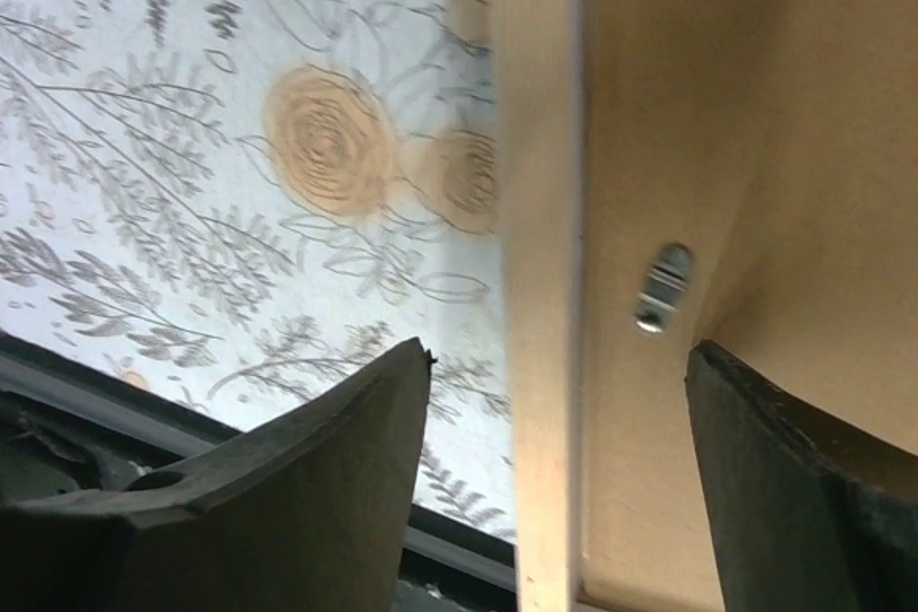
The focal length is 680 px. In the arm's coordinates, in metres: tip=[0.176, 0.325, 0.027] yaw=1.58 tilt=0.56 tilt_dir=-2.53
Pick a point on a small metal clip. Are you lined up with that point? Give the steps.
Small metal clip: pixel (667, 277)
Going straight down, the gripper lands at: (581, 322)
Error right in the image ≈ 0.019 m
Error up in the image ≈ 0.013 m
Image right, in the arm's axes = (cos(yaw), sin(yaw)) = (cos(1.58), sin(1.58)) = (-0.009, 1.000)
Image up, in the arm's axes = (-sin(yaw), cos(yaw)) = (-1.000, -0.009)
Move = error right × image right + error up × image up = 0.019 × (-0.009, 1.000) + 0.013 × (-1.000, -0.009) = (-0.013, 0.019) m
Target = tip + move = (0.176, 0.325) + (-0.013, 0.019) = (0.163, 0.344) m
Distance to move = √((-0.013)² + 0.019²) = 0.023 m
Lined up (within 0.02 m)? 0.023 ≥ 0.02, so no
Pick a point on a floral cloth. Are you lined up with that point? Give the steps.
Floral cloth: pixel (194, 154)
Going straight down, the gripper lands at: (581, 322)
Error right in the image ≈ -0.118 m
Error up in the image ≈ 0.031 m
Image right, in the arm's axes = (cos(yaw), sin(yaw)) = (cos(1.58), sin(1.58)) = (-0.009, 1.000)
Image up, in the arm's axes = (-sin(yaw), cos(yaw)) = (-1.000, -0.009)
Move = error right × image right + error up × image up = -0.118 × (-0.009, 1.000) + 0.031 × (-1.000, -0.009) = (-0.030, -0.118) m
Target = tip + move = (0.176, 0.325) + (-0.030, -0.118) = (0.146, 0.207) m
Distance to move = √((-0.030)² + (-0.118)²) = 0.122 m
Lined up (within 0.02 m)? 0.122 ≥ 0.02, so no
